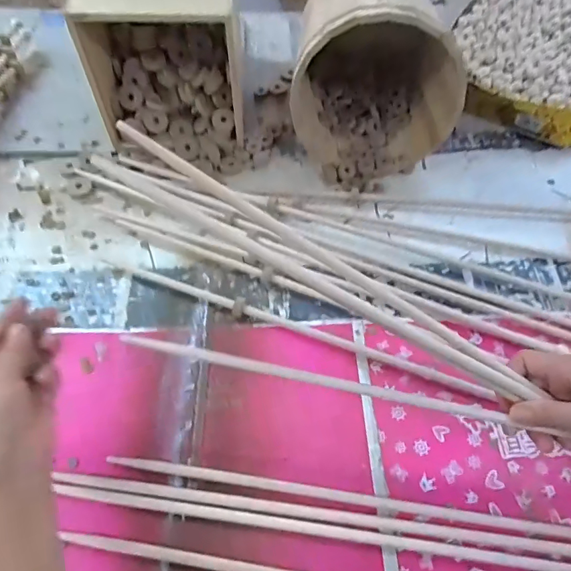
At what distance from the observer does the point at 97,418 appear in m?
0.49

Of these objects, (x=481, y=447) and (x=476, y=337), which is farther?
(x=476, y=337)

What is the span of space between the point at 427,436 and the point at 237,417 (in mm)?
210

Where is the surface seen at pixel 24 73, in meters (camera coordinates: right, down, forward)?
(-0.432, -0.349, 0.780)

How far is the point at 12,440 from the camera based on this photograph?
339 mm

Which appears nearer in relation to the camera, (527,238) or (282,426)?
(282,426)

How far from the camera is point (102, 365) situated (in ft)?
1.73

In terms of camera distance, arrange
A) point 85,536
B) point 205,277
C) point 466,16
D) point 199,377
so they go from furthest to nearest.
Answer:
point 466,16 > point 205,277 > point 199,377 > point 85,536

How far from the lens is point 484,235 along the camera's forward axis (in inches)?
25.02

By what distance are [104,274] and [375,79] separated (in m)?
0.53

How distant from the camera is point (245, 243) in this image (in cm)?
62.1

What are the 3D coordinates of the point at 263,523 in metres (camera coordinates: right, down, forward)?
(-0.022, 0.237, 0.437)

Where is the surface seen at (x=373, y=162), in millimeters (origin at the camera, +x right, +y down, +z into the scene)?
(136, -186, 691)

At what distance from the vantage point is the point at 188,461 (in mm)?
466

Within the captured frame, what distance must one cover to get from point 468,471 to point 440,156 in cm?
48.6

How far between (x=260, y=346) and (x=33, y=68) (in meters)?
0.64

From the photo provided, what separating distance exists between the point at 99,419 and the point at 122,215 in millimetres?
290

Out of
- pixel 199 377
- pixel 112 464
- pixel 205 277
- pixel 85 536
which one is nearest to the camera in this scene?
pixel 85 536

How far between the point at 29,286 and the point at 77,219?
11.6 cm

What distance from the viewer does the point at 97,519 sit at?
420 millimetres

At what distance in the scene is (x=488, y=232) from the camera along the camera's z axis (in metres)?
0.64

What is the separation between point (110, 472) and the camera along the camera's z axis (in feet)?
1.48

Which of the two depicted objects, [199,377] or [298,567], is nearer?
[298,567]
